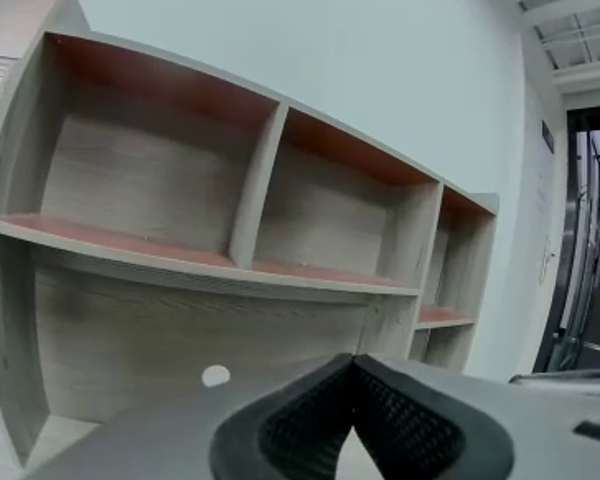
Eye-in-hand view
- Give the depth of pixel (421, 343) relative to the camera.
- 61 centimetres
- how far away is pixel (536, 37) from the camera in this shot
- 93 centimetres
- Need to know how much deeper pixel (361, 241) is than pixel (152, 228).
- 14 centimetres
- How far apart are pixel (317, 266) and pixel (361, 241) in real space, point to point?
- 11 centimetres
